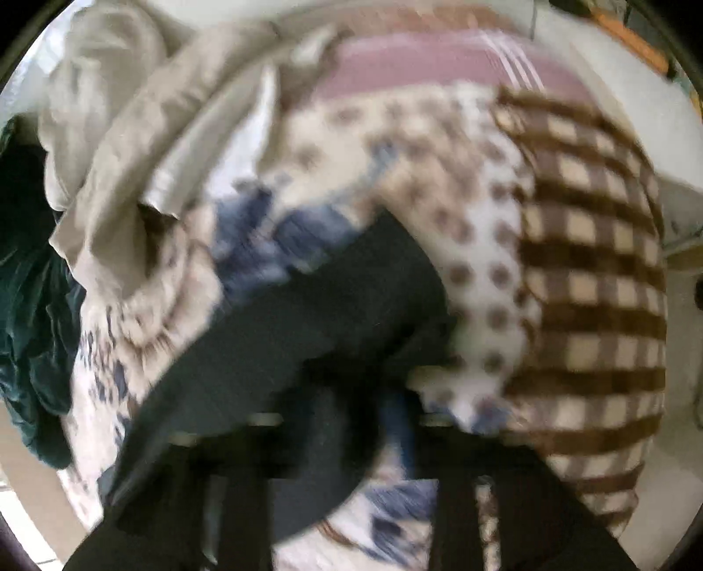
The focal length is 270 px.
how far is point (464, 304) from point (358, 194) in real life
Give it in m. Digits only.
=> 0.077
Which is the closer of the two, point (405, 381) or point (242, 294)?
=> point (405, 381)
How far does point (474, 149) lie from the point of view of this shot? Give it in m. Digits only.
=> 0.113
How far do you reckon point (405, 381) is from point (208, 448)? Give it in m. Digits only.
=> 0.088
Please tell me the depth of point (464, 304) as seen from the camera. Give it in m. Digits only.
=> 0.117
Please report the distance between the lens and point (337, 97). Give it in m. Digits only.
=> 0.139
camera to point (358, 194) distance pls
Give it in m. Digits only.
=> 0.135
